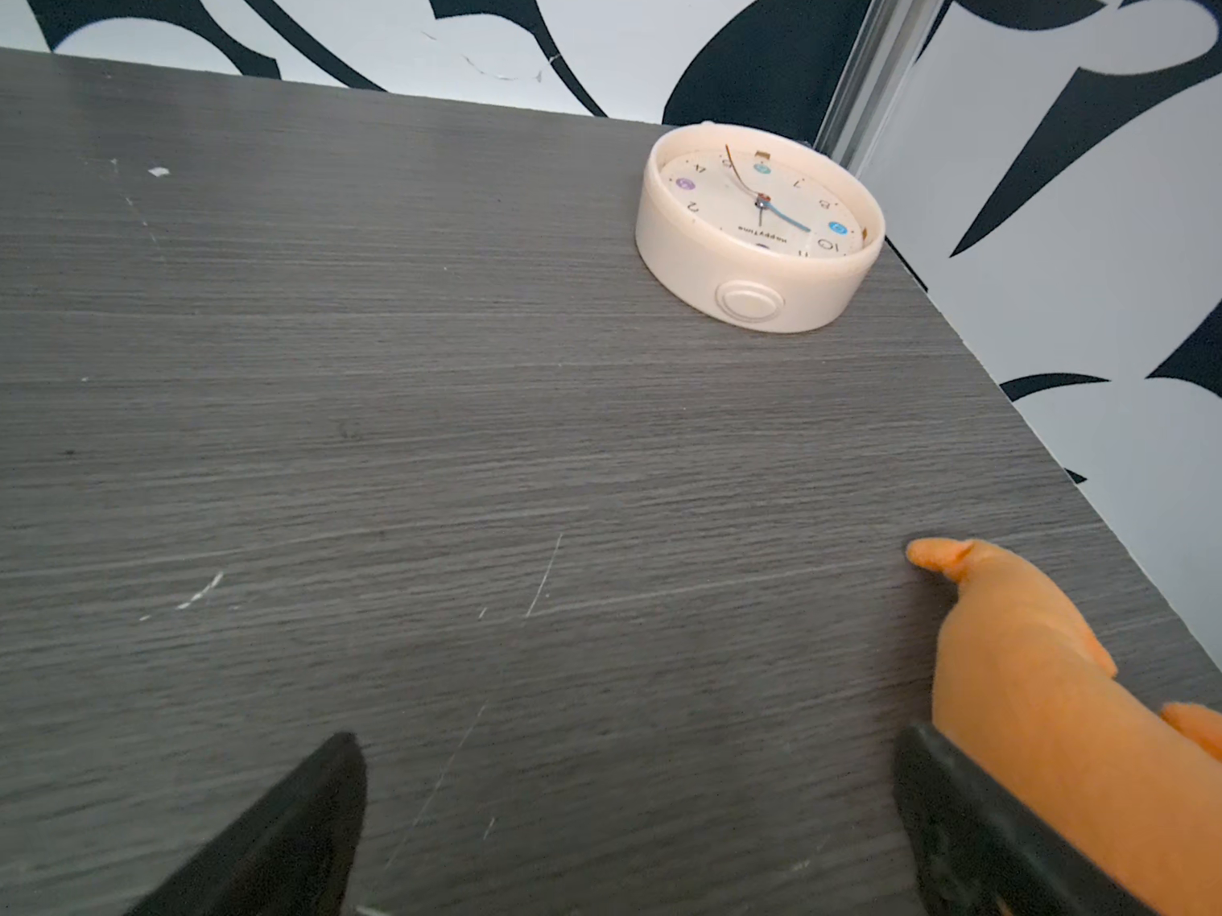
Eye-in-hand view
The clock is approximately 4.4 inches in width.
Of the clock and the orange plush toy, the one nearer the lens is the orange plush toy.
